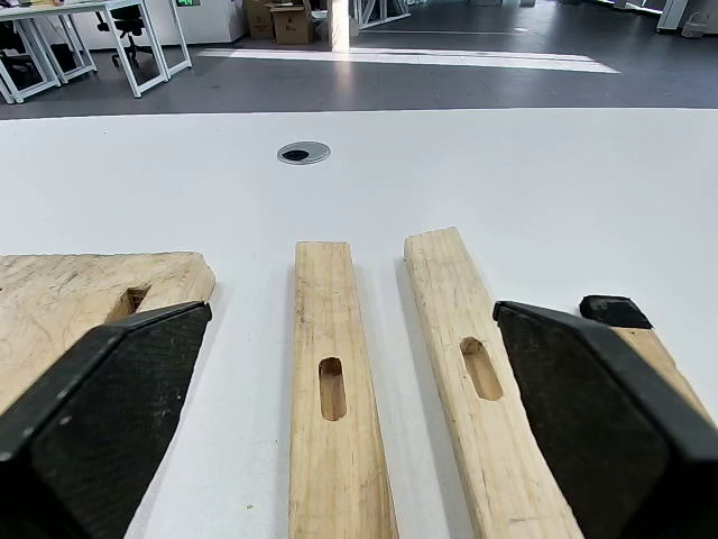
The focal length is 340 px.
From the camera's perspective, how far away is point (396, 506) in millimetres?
136

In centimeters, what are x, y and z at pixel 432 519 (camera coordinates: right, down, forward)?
(3.0, 8.9, 13.3)

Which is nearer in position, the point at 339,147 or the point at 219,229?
the point at 219,229

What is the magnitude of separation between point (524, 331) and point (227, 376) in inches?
5.90

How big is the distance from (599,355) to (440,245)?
6.58 inches

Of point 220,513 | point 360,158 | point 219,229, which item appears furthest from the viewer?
point 360,158

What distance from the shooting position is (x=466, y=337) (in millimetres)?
168

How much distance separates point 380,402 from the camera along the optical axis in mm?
167

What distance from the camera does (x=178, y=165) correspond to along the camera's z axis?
359 millimetres

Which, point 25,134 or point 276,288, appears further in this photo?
point 25,134

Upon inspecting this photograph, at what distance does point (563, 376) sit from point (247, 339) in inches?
6.50

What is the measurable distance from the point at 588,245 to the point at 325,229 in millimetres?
195

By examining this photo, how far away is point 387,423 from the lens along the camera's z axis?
16.0 cm

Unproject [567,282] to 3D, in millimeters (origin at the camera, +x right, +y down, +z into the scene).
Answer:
(139, -6, 222)

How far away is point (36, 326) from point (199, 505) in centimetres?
12.4

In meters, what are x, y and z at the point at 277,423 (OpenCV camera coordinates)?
(-0.036, 0.063, 0.161)

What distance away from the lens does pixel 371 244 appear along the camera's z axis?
10.08 inches

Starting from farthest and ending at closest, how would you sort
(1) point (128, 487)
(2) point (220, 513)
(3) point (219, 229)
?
(3) point (219, 229), (2) point (220, 513), (1) point (128, 487)

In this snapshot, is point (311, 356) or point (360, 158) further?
point (360, 158)

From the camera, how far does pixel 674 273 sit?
0.738 ft

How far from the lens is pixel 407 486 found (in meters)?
0.141

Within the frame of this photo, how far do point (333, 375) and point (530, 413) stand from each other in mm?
98

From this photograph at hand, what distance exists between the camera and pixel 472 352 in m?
0.168
